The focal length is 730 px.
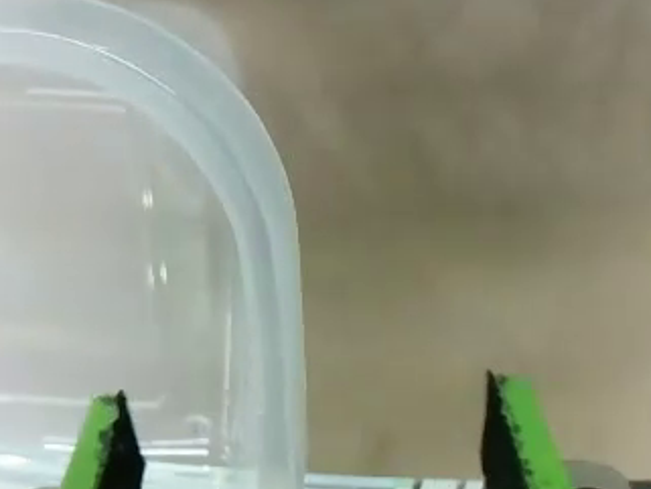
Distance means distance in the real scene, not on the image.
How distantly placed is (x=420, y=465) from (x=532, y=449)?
0.482ft

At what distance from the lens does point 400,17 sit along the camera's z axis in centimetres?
18.0

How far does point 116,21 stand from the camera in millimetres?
176

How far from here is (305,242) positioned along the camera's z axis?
21.2 centimetres

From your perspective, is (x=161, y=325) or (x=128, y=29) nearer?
(x=128, y=29)

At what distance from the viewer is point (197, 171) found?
0.658 feet

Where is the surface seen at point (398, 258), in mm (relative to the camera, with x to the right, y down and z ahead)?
(21, 4, 215)

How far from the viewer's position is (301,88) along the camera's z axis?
0.19 m

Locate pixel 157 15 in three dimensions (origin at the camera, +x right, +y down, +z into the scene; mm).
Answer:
(-43, -59, 179)

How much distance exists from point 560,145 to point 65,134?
138 mm

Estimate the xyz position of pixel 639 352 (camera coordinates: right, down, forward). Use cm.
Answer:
(10.6, 3.6, 23.1)

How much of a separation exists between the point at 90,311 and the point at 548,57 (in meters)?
0.16

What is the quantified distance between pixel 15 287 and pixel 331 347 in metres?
0.10

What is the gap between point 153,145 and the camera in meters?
0.20

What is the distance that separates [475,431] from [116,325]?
12.7 cm

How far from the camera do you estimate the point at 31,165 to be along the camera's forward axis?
0.20 m

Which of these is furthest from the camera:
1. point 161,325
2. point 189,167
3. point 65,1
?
point 161,325

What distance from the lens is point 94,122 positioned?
0.19m

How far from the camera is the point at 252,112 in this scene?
0.616ft

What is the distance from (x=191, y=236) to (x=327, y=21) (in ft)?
0.24

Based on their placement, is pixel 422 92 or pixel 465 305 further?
pixel 465 305

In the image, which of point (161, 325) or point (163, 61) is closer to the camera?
point (163, 61)

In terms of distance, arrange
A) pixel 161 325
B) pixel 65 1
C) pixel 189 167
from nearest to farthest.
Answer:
1. pixel 65 1
2. pixel 189 167
3. pixel 161 325
